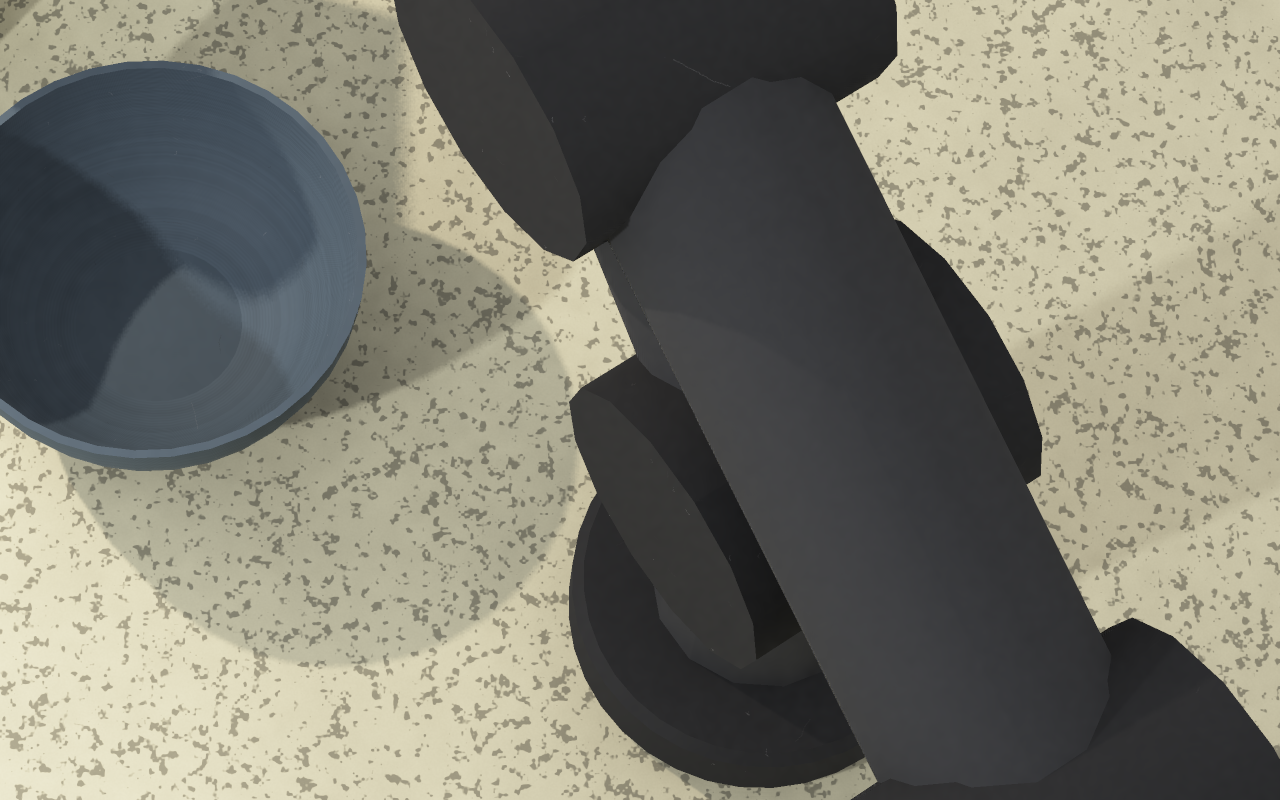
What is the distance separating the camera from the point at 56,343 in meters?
1.365

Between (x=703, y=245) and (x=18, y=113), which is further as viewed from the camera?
(x=18, y=113)

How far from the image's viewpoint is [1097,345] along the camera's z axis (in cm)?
139.9

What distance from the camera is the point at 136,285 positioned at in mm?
1378

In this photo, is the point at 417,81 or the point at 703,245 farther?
the point at 417,81

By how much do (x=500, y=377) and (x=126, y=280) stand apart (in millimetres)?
146

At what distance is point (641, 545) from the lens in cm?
120.5

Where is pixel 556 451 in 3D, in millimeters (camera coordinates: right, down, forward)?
(-31, 19, 1368)

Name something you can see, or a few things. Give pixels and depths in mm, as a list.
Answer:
- bowl (168, 264): 1382 mm

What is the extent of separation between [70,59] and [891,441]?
47.9cm

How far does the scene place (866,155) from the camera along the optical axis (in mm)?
1422

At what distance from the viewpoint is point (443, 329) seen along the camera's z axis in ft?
4.540

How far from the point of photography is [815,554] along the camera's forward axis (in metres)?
1.074

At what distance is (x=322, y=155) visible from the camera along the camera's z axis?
1336 millimetres

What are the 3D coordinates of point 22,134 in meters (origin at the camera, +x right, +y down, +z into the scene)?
(-0.227, -0.098, 1.344)

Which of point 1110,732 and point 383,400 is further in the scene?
point 383,400

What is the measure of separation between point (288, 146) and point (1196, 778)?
45.9 centimetres

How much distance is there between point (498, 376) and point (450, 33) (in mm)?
317
